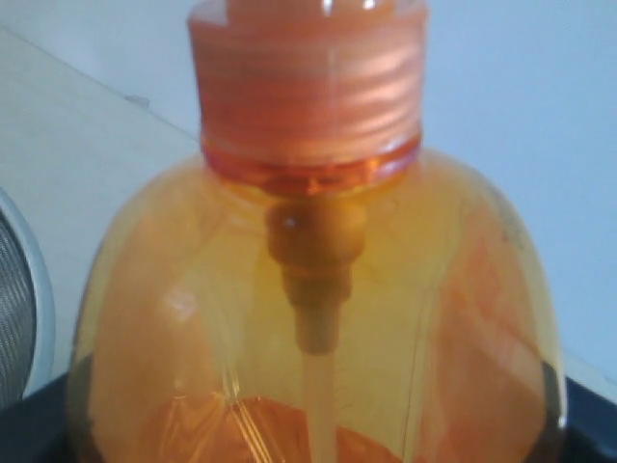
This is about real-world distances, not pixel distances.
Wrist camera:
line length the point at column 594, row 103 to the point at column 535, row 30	76 millimeters
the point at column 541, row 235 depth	436 millimeters
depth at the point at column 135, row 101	418 millimeters
